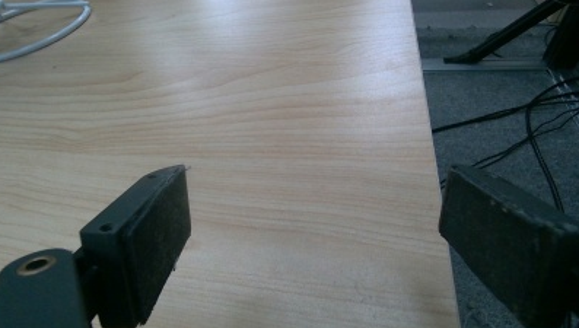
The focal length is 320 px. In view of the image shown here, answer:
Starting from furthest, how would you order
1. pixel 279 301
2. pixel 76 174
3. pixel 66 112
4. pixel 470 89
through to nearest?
pixel 470 89, pixel 66 112, pixel 76 174, pixel 279 301

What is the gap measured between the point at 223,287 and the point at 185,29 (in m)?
0.238

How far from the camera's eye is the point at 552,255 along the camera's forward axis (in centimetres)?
6.1

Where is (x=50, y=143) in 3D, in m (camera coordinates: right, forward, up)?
(-0.152, 0.199, 0.013)

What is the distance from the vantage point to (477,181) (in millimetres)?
81

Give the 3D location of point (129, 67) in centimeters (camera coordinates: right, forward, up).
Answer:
(-12.6, 24.8, 7.6)

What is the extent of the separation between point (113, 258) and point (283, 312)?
0.232ft

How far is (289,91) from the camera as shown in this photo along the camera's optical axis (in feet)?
0.654

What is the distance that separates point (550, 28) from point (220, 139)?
1.685 metres

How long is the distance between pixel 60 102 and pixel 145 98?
2.70 inches

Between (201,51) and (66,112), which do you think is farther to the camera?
(201,51)

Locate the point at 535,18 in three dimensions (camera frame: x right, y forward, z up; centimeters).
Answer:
(83.9, 107.4, 49.7)

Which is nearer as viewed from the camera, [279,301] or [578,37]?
[279,301]

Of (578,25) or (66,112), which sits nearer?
(66,112)

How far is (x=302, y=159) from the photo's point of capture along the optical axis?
0.528 ft

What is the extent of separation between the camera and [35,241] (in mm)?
151

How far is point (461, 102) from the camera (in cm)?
114.4

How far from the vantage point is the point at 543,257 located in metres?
0.062

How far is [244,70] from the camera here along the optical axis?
0.222 m

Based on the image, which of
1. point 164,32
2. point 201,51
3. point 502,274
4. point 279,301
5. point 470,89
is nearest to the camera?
point 502,274

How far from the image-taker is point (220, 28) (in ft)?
0.890

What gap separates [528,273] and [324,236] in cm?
7.6

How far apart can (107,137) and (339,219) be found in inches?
5.97
